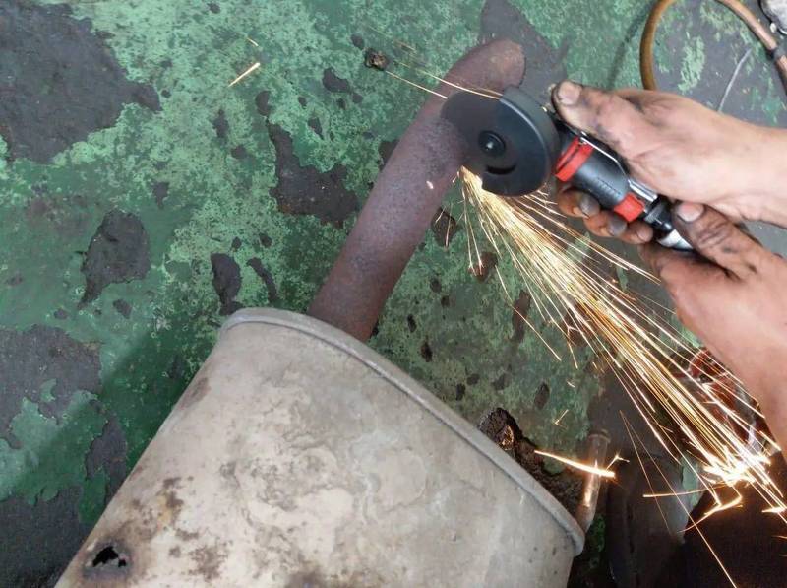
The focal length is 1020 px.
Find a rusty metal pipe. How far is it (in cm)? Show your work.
Pixel: (405, 197)
Opposite edges: (332, 324), (500, 40)
Size in the image = √((500 - 332)² + (324 - 40)²) = 330 px
True size ≈ 21.8 cm
Distance from the camera = focal length · true size / size in the image = 1020 · 21.8 / 330 = 67.4 cm
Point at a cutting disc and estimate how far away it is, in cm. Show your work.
Pixel: (506, 140)
Opposite edges: (458, 93), (546, 180)
Size in the image = √((546 - 458)² + (180 - 93)²) = 124 px
True size ≈ 8.0 cm
Distance from the camera = focal length · true size / size in the image = 1020 · 8.0 / 124 = 65.8 cm
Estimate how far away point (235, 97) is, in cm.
79.3
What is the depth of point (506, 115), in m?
0.642
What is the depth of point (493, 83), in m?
0.685
